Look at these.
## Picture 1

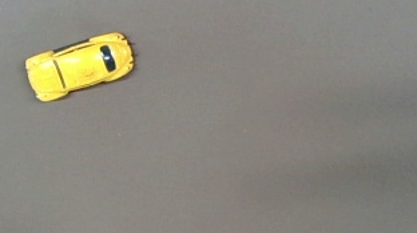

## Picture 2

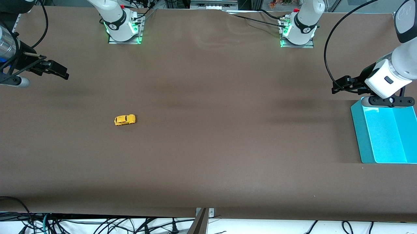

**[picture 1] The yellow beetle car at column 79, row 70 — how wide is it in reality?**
Just about 4.4 centimetres.

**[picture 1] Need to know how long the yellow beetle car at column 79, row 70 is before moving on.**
I'd put the yellow beetle car at column 79, row 70 at 10.7 centimetres.

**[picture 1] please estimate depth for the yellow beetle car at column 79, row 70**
49.7 centimetres, roughly.

